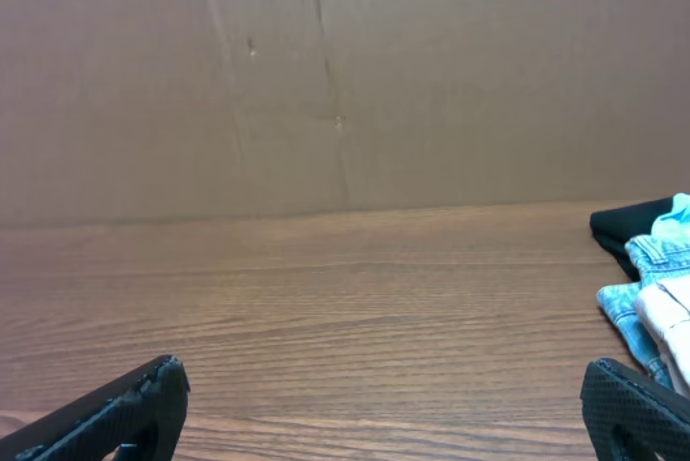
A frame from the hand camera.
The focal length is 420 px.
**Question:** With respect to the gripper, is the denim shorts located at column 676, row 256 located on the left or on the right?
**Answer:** right

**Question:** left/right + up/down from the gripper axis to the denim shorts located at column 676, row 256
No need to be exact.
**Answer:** 25 centimetres to the right, then 11 centimetres down

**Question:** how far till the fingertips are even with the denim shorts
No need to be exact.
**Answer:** 25 centimetres

